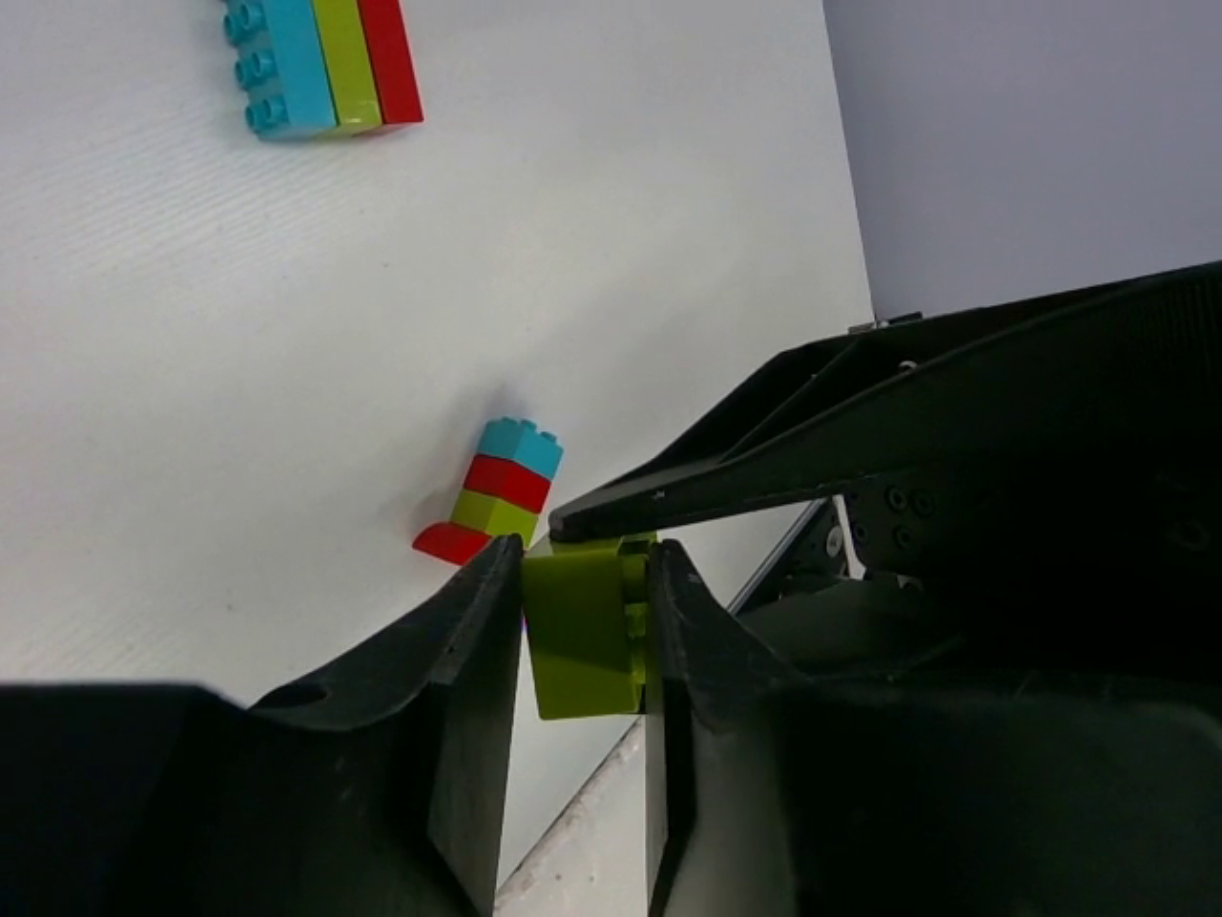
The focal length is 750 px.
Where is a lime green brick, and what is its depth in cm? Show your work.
Position in the image: (478, 511)
Edge pixels: (457, 504), (533, 529)
Size in the image = sqrt((533 - 457)**2 + (529 - 504)**2) = 80 px
Physical size ~ 4.2 cm
Depth = focal length * physical size / size in the image = 750 * 4.2 / 80 = 39.4 cm
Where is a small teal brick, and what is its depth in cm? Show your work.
Position in the image: (273, 33)
Edge pixels: (236, 76), (324, 57)
Size in the image = sqrt((324 - 236)**2 + (76 - 57)**2) = 90 px
Physical size ~ 3.5 cm
Depth = focal length * physical size / size in the image = 750 * 3.5 / 90 = 29.2 cm
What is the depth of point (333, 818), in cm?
5.5
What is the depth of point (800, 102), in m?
0.577
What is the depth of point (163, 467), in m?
0.292
